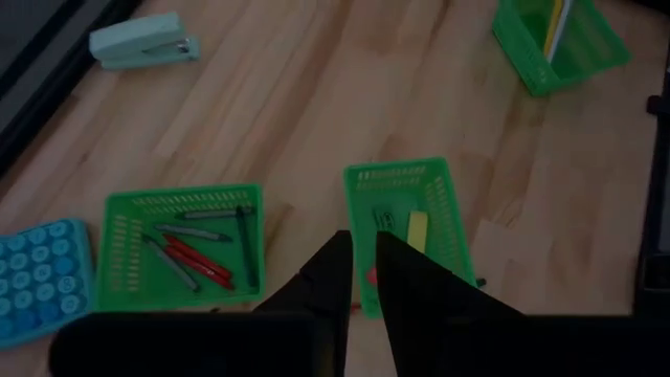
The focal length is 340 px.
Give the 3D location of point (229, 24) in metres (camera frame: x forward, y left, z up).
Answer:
(0.465, 0.148, 0.231)

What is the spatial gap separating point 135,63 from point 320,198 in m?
0.29

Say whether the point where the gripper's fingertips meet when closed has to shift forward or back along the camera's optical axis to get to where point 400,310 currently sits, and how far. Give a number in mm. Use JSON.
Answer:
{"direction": "back", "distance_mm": 29}

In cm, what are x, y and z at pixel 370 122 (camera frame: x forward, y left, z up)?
(43.7, -4.2, 9.0)

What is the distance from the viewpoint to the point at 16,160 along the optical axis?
0.39 meters

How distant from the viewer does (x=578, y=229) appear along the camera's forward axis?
41.4 centimetres

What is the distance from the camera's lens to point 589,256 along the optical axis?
406 millimetres

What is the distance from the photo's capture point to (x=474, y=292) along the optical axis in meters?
0.07

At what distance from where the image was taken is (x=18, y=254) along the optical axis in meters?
0.34

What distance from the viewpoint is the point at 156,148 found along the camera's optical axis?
407mm

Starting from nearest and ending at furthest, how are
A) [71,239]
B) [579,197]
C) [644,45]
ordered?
[71,239] → [579,197] → [644,45]

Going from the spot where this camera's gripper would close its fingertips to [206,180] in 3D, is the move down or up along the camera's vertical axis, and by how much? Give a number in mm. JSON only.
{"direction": "up", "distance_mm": 32}

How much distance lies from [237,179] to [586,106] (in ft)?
1.58

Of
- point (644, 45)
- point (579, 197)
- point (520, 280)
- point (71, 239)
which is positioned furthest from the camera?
point (644, 45)

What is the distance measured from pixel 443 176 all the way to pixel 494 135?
0.442 feet

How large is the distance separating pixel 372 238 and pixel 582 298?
0.26 metres

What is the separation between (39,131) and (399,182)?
1.425 ft

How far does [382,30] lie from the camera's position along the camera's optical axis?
47.9 centimetres

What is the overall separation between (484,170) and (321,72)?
246 mm

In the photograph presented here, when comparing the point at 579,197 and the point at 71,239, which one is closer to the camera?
the point at 71,239

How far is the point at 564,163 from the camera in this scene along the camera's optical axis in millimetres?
439

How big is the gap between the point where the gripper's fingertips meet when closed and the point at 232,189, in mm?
260

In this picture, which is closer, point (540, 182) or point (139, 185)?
point (139, 185)

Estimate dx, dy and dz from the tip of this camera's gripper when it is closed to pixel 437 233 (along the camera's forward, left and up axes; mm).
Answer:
(280, -105, -28)

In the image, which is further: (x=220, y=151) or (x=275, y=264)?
(x=220, y=151)

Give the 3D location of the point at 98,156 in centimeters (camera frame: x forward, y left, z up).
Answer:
(39.9, 28.3, 4.2)

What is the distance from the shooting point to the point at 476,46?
0.48 m
